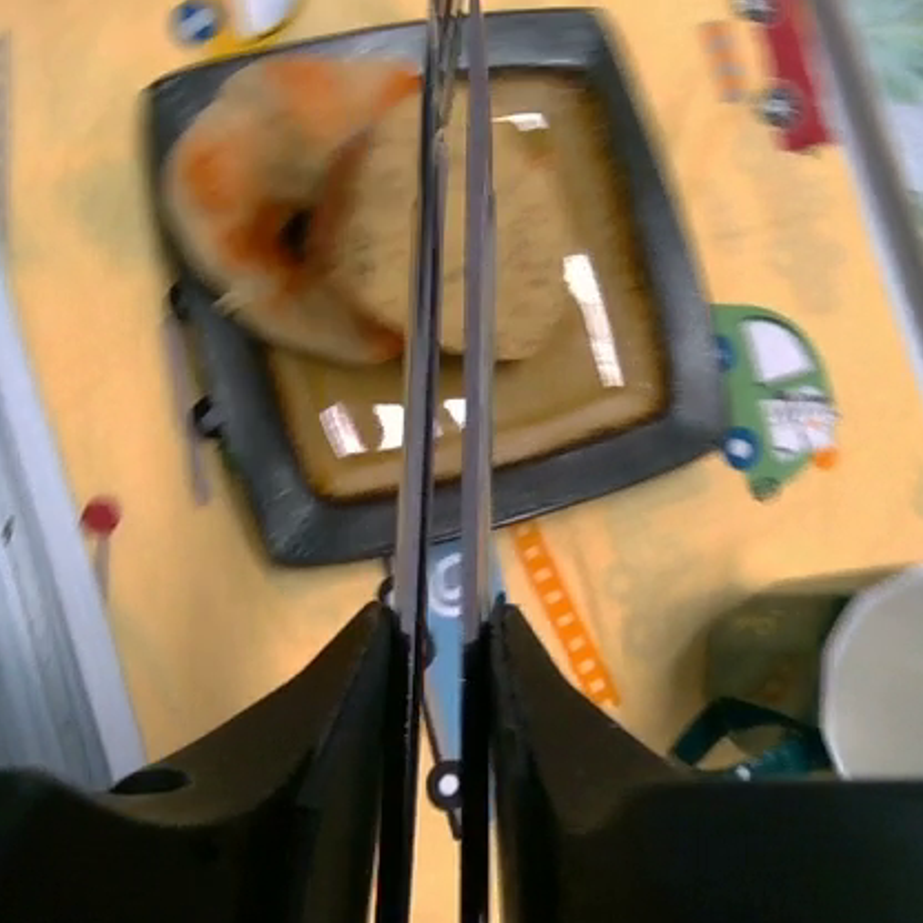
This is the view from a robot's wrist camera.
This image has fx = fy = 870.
**Question:** Sighting down the gripper, is the small muffin at pixel 373,249 within 3 cm of that line? Answer in JSON.
**Answer:** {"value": false}

**Question:** If I wanted my jaws lined up with the black square plate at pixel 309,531, how far would I slide sideways? In cm, please. A rough figure will do. Answer in JSON. Use signs: + is right.
**Answer:** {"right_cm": -6}

**Question:** What's the approach-axis offset to the small muffin at pixel 373,249 from the fingertips? In cm, please. A rough figure will do. Answer in JSON.
**Answer:** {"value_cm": 16}

**Question:** How far in front of the end effector tip, along its axis, is the black square plate? In cm, please. A rough figure will do. Answer in JSON.
**Answer:** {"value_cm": 12}

